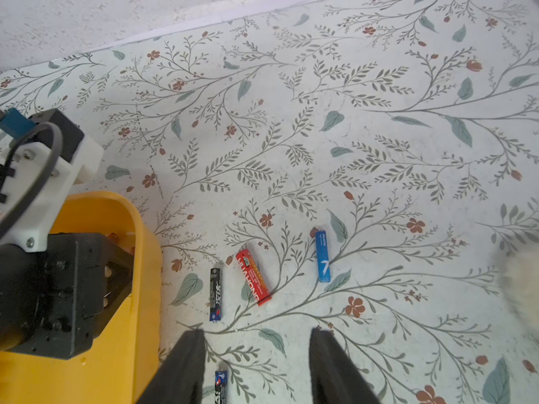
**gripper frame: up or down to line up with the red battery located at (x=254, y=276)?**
down

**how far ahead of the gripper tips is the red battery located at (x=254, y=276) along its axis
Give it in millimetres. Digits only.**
125

